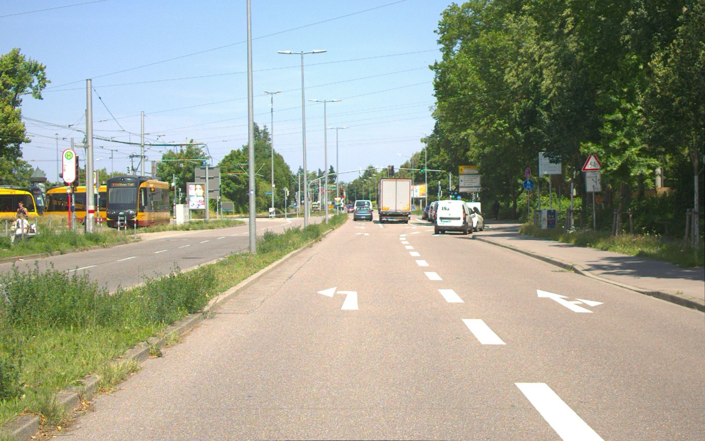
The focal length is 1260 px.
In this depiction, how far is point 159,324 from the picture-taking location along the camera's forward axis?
46.4ft

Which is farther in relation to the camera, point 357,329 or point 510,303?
point 510,303

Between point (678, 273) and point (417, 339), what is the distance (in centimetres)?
1482

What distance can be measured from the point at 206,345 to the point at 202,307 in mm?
2556

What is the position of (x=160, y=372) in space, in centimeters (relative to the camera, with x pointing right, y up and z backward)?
(-172, -140, -1138)

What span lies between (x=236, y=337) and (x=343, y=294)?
22.5 feet

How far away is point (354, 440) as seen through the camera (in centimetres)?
815

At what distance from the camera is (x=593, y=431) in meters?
8.49

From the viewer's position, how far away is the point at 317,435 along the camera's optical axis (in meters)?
8.35

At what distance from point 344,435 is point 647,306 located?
1230 centimetres

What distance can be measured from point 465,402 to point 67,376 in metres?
3.08

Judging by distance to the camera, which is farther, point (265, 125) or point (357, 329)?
point (265, 125)

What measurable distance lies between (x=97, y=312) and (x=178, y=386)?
144 inches

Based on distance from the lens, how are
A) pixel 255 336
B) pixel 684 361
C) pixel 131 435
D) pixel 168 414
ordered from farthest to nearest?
pixel 255 336 > pixel 684 361 > pixel 168 414 > pixel 131 435

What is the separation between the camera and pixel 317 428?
8.55 m

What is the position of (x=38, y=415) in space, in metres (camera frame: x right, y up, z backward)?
(-2.04, -1.30, -8.24)

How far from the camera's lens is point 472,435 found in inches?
326

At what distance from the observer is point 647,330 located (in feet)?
51.6

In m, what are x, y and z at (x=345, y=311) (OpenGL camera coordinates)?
(-0.07, -1.35, -18.03)

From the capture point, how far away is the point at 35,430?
311 inches

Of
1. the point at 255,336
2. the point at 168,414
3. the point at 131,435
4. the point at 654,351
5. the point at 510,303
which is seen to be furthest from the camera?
the point at 510,303

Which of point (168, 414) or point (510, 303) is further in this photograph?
point (510, 303)

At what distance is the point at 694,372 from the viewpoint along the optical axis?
11.6m
